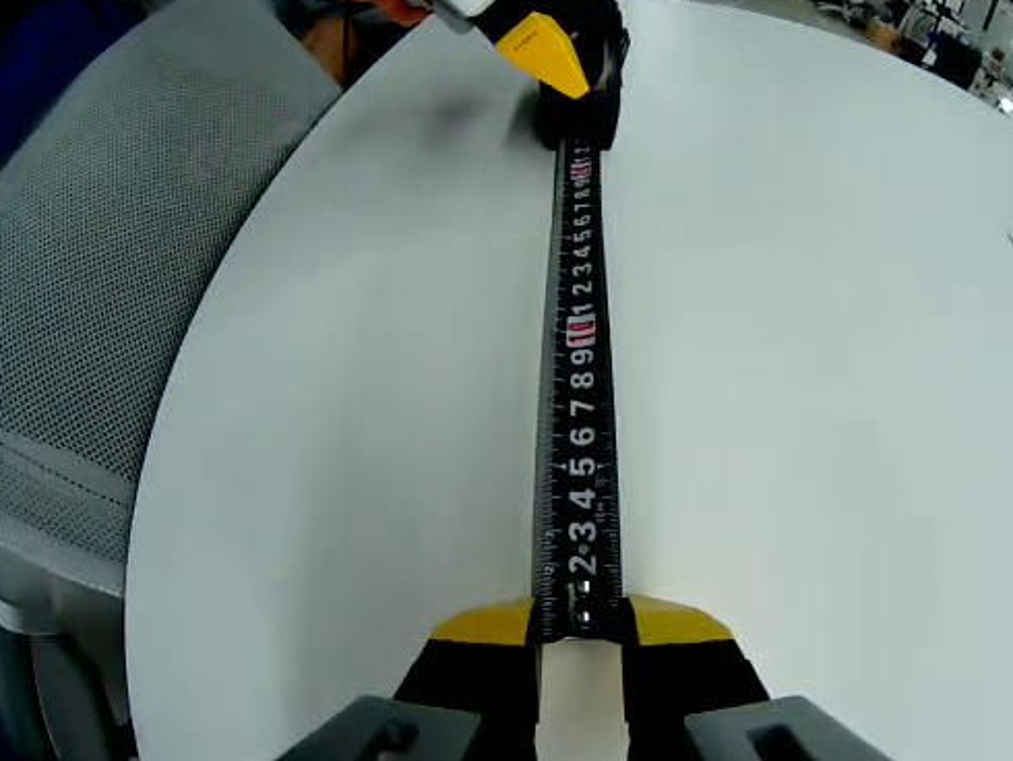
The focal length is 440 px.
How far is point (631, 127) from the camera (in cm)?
23.3
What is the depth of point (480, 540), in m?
0.138
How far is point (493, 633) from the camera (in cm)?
8.5
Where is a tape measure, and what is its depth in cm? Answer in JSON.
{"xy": [577, 538], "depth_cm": 11.8}
